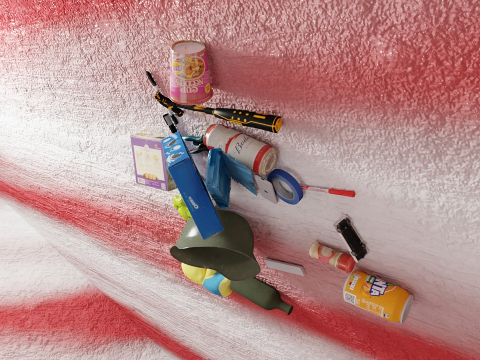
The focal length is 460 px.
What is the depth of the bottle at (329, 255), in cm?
110.1
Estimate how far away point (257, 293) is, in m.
1.386
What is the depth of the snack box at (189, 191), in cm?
109.6
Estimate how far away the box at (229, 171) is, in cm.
106.2
